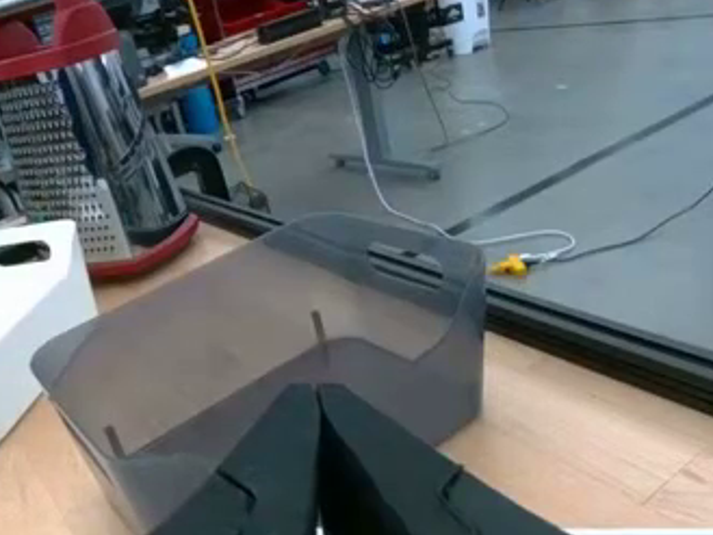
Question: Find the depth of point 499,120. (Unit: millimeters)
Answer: 3636 millimeters

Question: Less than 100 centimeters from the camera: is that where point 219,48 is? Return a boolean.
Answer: false

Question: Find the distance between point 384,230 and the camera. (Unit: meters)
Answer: 0.388 meters

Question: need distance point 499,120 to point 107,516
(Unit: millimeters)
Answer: 3506 millimeters

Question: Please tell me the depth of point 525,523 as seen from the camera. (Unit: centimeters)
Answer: 6.5 centimeters

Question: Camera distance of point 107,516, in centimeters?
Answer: 33.2 centimeters

